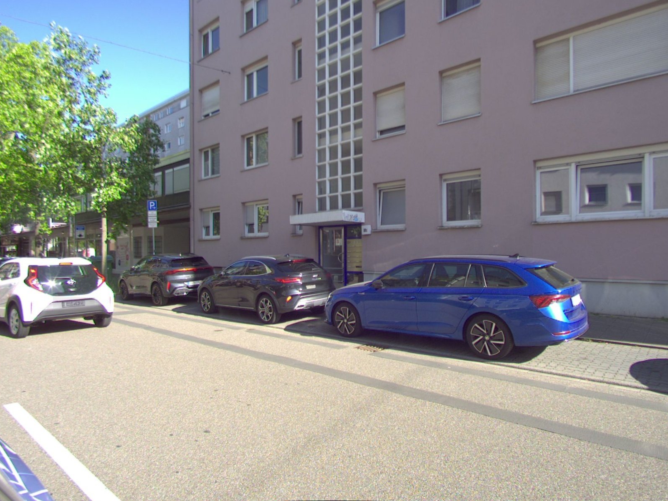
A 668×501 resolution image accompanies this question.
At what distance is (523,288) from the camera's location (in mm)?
5758

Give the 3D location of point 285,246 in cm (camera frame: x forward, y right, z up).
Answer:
(1547, -180, 17)

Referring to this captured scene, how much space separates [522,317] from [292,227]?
1060 centimetres

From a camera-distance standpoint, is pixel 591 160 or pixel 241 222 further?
pixel 241 222

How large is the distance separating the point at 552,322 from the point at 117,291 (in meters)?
7.85

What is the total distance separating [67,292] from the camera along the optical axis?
7.71m

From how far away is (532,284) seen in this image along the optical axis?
568 centimetres

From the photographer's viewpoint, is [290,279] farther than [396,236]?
No

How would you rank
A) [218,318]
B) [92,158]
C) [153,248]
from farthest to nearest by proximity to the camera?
[153,248] > [92,158] > [218,318]

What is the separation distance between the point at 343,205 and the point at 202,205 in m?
8.46

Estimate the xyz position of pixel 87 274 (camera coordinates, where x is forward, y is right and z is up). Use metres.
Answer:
(8.99, -5.32, -0.50)

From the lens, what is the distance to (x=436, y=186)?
1134cm

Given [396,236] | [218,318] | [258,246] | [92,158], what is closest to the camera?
[218,318]

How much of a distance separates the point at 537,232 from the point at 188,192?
787 inches

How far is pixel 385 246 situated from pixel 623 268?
19.4ft

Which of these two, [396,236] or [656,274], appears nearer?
[656,274]

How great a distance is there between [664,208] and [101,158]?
19.5 metres

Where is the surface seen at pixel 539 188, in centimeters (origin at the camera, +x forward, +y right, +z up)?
(983, 485, 142)

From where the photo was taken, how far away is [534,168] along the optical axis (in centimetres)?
972

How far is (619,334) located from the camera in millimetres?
7015

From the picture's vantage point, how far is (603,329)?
882 centimetres

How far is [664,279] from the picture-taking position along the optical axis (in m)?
8.08

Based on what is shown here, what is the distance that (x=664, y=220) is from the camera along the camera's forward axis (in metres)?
8.07
